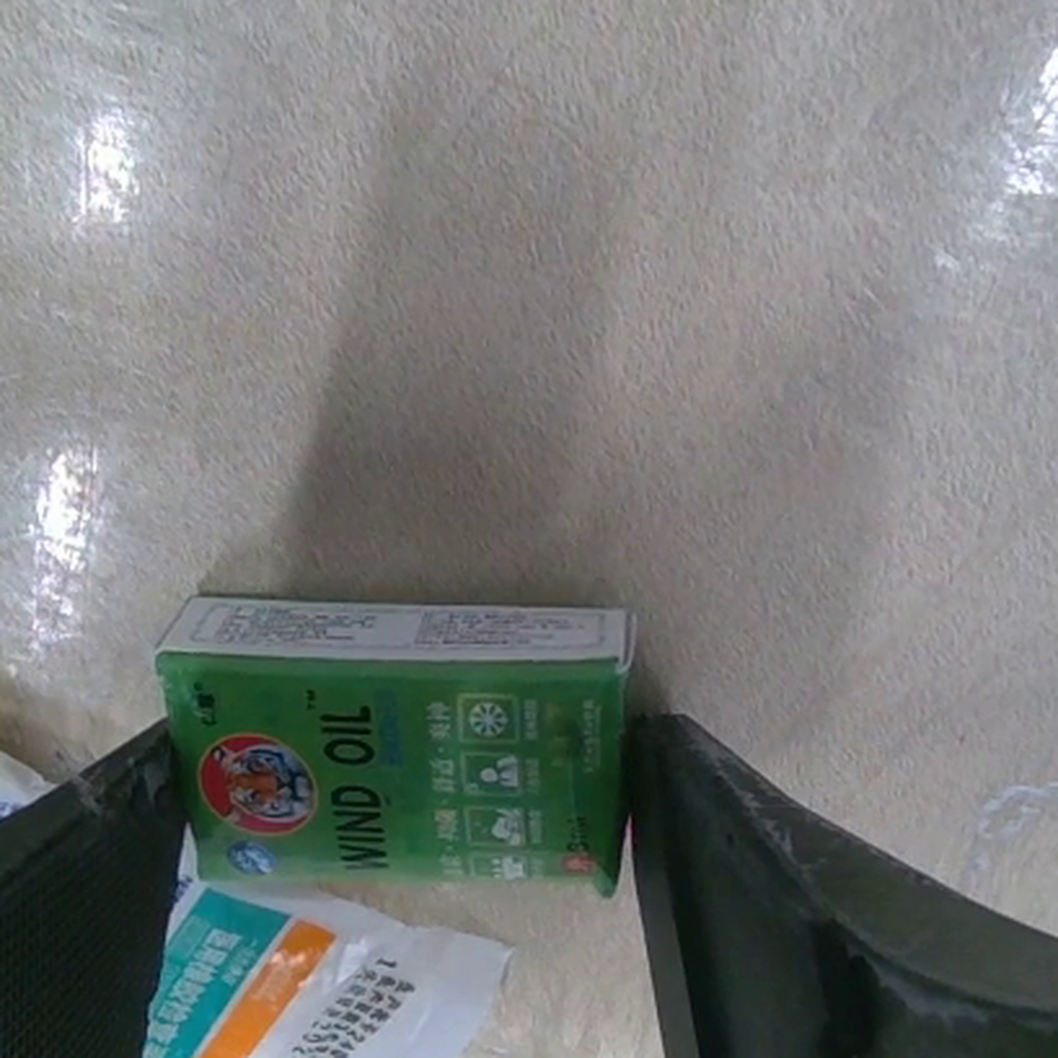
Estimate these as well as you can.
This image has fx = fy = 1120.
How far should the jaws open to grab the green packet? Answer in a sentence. The width of the green packet is 3.5 centimeters.
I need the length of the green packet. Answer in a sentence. The physical length of the green packet comes to roughly 5.4 centimeters.
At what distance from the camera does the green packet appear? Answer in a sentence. The green packet sits 13.2 centimeters from the camera.
